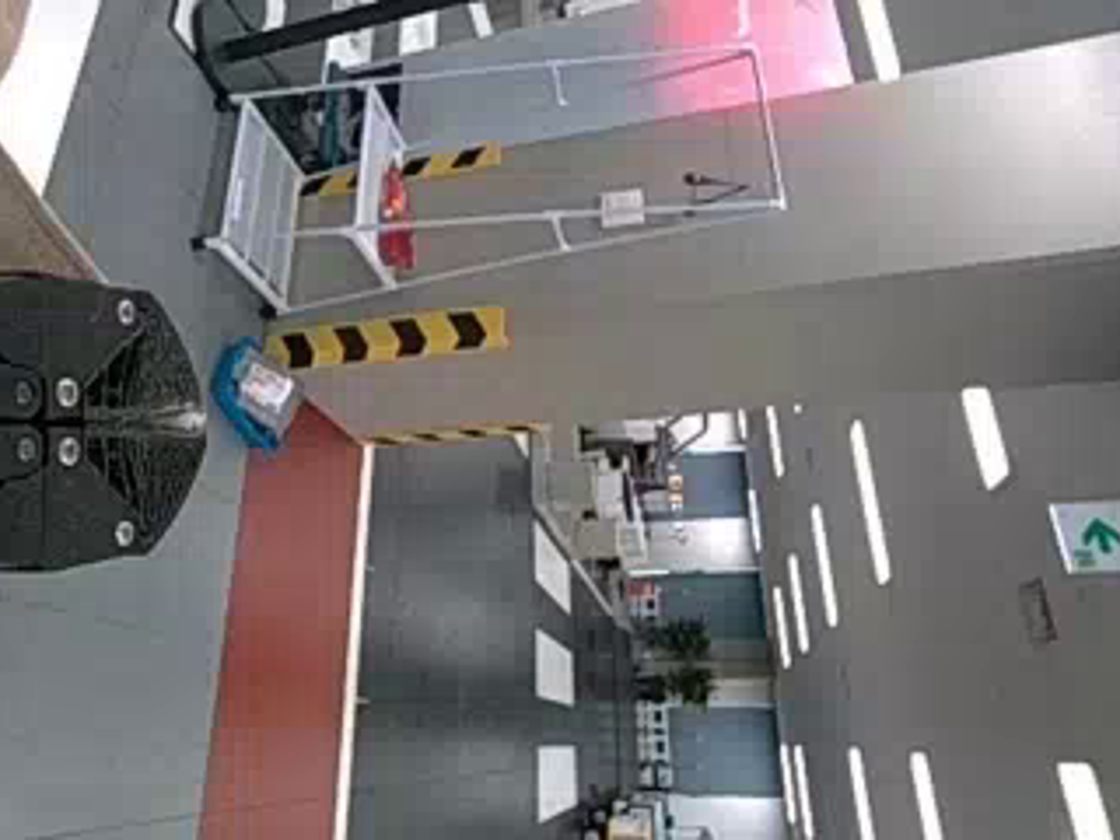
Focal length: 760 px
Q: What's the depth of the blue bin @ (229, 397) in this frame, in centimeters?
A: about 217.1 centimeters
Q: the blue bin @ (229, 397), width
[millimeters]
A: about 285 millimeters
